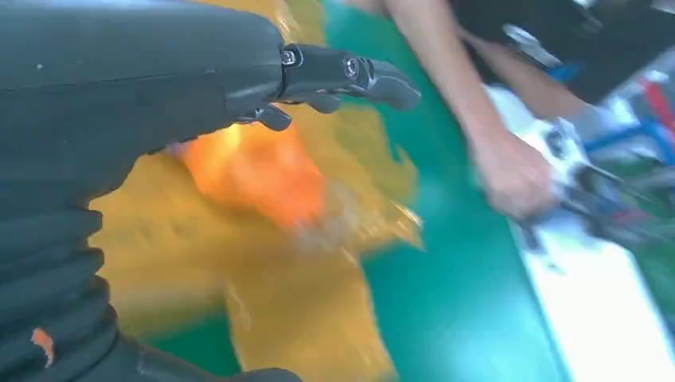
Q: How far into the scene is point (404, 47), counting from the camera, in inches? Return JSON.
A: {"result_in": 22.5}
